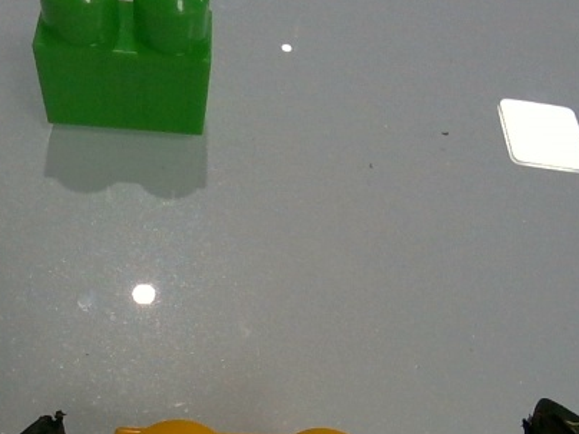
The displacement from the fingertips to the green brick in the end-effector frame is five centimetres left, four centimetres up and fourteen centimetres forward.
